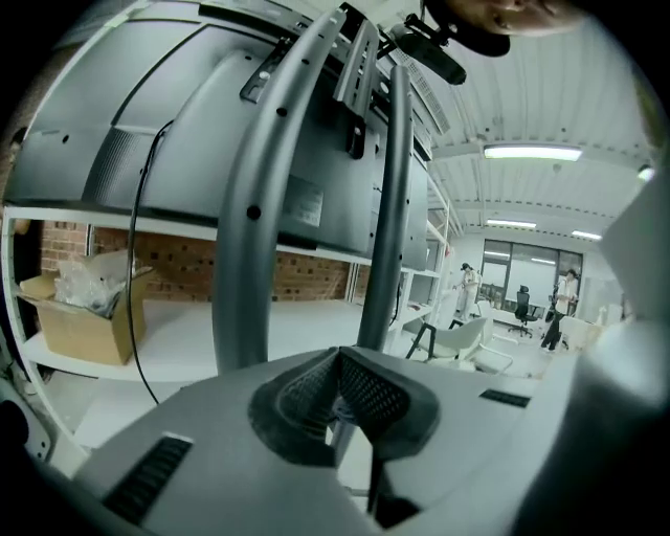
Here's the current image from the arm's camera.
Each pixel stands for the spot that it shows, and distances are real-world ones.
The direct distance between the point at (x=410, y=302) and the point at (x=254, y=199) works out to 2139 mm.
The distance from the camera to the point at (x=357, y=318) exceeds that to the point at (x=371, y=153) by 788 mm.
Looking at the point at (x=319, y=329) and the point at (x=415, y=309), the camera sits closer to the point at (x=319, y=329).
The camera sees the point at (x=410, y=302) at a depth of 1901 mm.
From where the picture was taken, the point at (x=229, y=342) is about 105 mm away.
